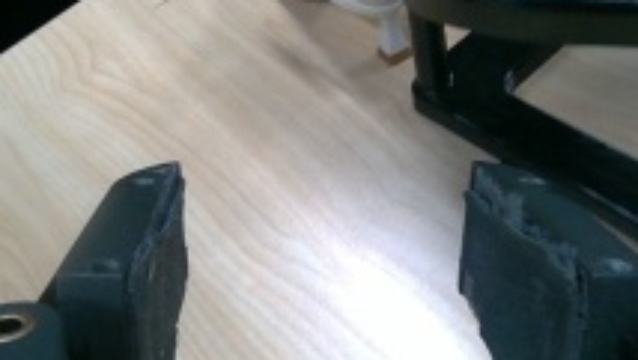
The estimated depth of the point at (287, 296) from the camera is 29.8 cm.
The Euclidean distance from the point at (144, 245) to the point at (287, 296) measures 22.8 cm.
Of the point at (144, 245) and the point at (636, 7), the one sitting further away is the point at (636, 7).
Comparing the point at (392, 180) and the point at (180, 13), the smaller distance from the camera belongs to the point at (392, 180).
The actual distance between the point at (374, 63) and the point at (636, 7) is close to 18.4 cm.
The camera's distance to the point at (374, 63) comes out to 37.9 cm.
